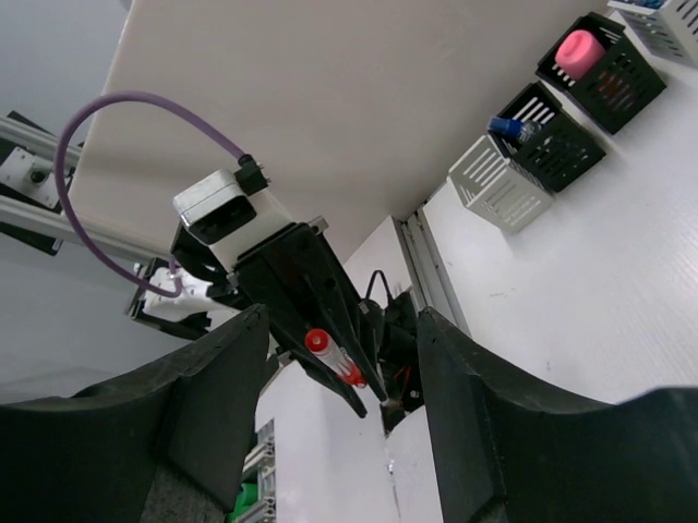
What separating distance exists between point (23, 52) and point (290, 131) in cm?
162.2

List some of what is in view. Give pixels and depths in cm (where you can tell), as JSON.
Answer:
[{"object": "pink block", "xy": [580, 49], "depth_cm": 46.5}, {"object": "white slotted box", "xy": [501, 185], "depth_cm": 53.9}, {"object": "black mesh box", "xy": [552, 147]}, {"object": "blue-capped bottle", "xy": [509, 128], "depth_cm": 54.6}]

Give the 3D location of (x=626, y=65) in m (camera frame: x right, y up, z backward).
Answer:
(0.298, 0.215, -0.471)

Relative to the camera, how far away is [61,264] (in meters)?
2.469

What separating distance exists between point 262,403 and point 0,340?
204.9 centimetres

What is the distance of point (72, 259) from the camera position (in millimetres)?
2501

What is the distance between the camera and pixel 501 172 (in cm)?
52.5

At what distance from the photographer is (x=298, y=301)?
0.294m

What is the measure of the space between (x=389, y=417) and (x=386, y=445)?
0.041 metres

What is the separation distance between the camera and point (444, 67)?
683 millimetres

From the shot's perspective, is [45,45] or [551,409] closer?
[551,409]

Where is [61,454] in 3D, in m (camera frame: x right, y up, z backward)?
(-0.036, -0.024, -0.051)

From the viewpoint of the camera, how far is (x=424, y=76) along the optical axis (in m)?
0.689

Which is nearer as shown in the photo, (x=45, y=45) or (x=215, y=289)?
(x=215, y=289)

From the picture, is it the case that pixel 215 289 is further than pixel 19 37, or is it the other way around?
pixel 19 37

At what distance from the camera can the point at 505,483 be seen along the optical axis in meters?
0.062

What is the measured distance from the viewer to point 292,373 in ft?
3.277

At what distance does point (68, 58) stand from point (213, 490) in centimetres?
212.4
